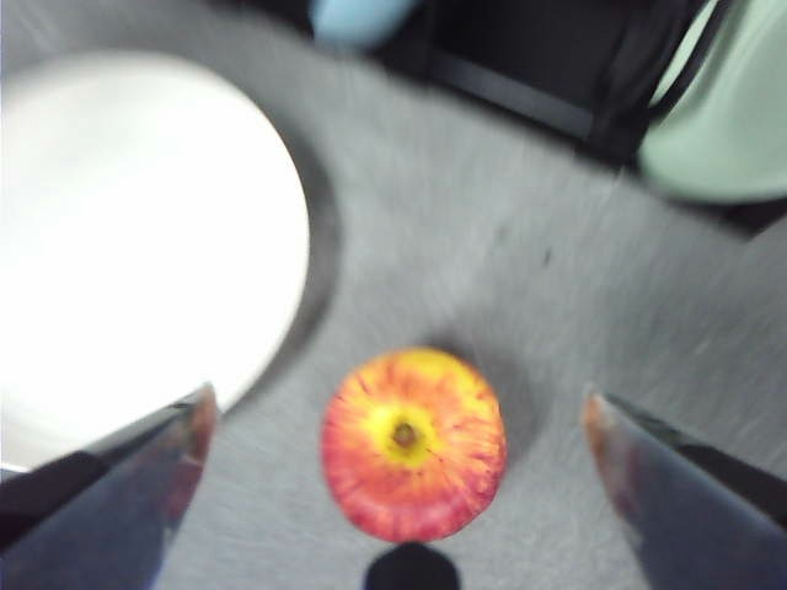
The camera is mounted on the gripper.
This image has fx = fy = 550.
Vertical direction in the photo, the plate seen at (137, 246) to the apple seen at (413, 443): down.
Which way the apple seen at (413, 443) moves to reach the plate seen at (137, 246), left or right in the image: left.
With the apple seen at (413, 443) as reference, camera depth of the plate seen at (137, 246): farther.
